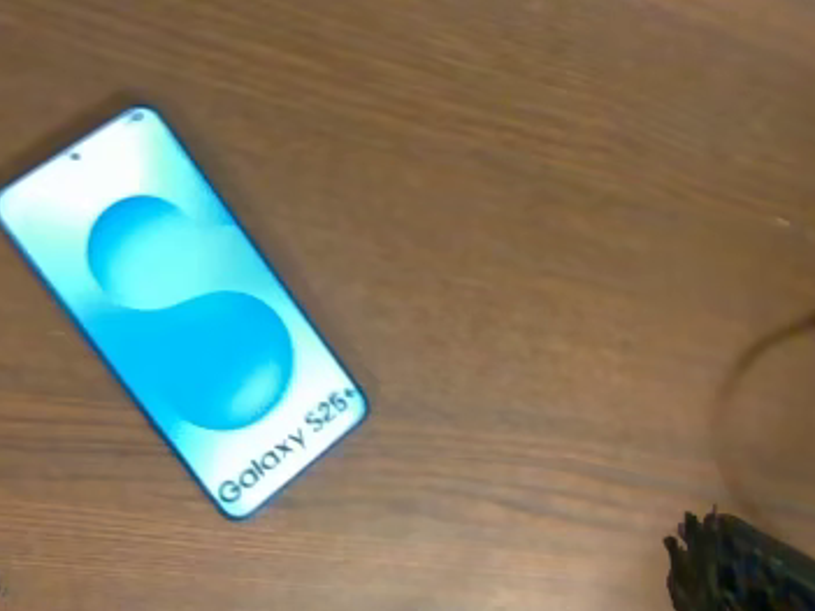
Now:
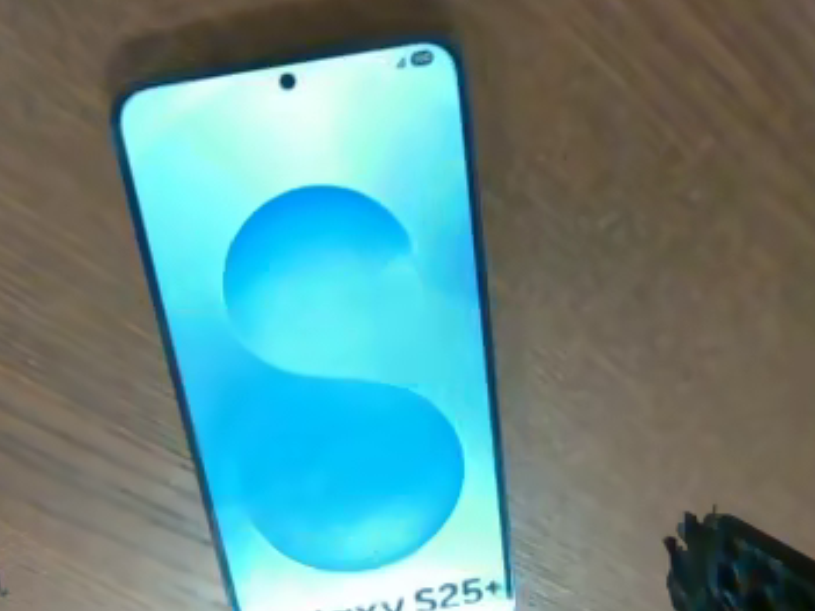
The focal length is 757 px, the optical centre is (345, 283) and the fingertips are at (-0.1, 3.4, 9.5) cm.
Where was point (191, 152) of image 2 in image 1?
[42, 210]
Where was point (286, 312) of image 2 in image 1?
[138, 276]
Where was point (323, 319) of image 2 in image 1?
[160, 271]
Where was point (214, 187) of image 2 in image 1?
[63, 224]
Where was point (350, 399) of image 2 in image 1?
[196, 310]
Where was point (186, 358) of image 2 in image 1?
[91, 326]
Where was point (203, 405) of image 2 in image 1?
[115, 352]
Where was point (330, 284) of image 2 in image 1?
[153, 251]
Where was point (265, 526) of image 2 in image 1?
[189, 414]
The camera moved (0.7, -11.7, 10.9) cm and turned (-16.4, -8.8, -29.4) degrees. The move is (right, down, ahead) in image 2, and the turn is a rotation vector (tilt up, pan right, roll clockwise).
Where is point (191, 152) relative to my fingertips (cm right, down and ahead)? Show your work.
Match in image 1: (42, 210)
Lens distortion: small
With the camera's turn undone = (42, 210) rotated by (16.4, 8.8, 29.4) degrees = (277, -126)
Parallax in y = -126 - 152 = -278 px
Pixels from centre = -126 - 283 = -409 px
Depth = (focal length * move down - pixels from centre * move ahead) / parallax = (757 * (-11.7) - (-409) * 10.9) / (-278) = (-8856.9 - (-4458.1)) / (-278) = -4398.8 / (-278) = 15.8 cm
Right of the camera = (x - centre x) * depth / focal length = (191 - 345) * 15.8 / 757 = -3.2 cm
Down from the camera = (y - centre y) * depth / focal length = (152 - 283) * 15.8 / 757 = -2.7 cm
From the fingertips = (right, down, depth) - fingertips = (-3.2, -2.7, 15.8) - (-0.1, 3.4, 9.5) = (-3.1, -6.1, 6.3) cm
Between the fingers? no
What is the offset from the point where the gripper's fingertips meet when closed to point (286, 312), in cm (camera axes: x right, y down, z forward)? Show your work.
Match in image 1: (138, 276)
Lens distortion: small
With the camera's turn undone = (138, 276) rotated by (16.4, 8.8, 29.4) degrees = (333, -12)
Parallax in y = -12 - 312 = -324 px
Pixels from centre = -12 - 283 = -295 px
Depth = (focal length * move down - pixels from centre * move ahead) / parallax = (757 * (-11.7) - (-295) * 10.9) / (-324) = (-8856.9 - (-3215.5)) / (-324) = -5641.4 / (-324) = 17.4 cm
Right of the camera = (x - centre x) * depth / focal length = (286 - 345) * 17.4 / 757 = -1.4 cm
Down from the camera = (y - centre y) * depth / focal length = (312 - 283) * 17.4 / 757 = 0.7 cm
From the fingertips = (right, down, depth) - fingertips = (-1.4, 0.7, 17.4) - (-0.1, 3.4, 9.5) = (-1.3, -2.7, 7.9) cm
Between the fingers? no
